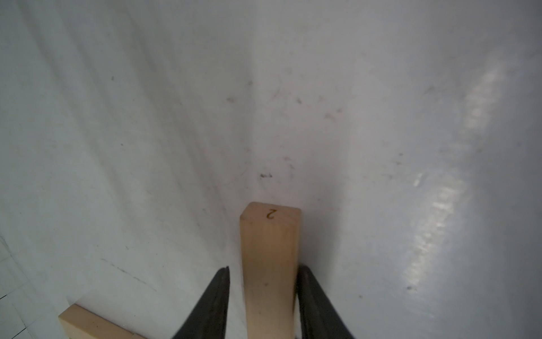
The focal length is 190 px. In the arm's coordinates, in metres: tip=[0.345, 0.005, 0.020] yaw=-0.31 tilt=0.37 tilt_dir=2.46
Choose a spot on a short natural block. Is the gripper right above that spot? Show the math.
Short natural block: at (270, 264)
Spot straight below the gripper: (264, 277)
Gap right in the picture ≈ 0.006 m
Gap up in the picture ≈ 0.018 m
Picture right, in the arm's axes = (cos(yaw), sin(yaw)) = (cos(-0.31), sin(-0.31)) = (0.952, -0.305)
Picture up, in the arm's axes = (-sin(yaw), cos(yaw)) = (0.305, 0.952)
Move = gap right * picture right + gap up * picture up = 0.006 * (0.952, -0.305) + 0.018 * (0.305, 0.952) = (0.011, 0.015) m
Target = tip + move = (0.345, 0.005) + (0.011, 0.015) = (0.356, 0.020) m
Length of the move = sqrt(0.011^2 + 0.015^2) = 0.019 m
Lined up (within 0.02 m)? 0.019 < 0.02, so yes
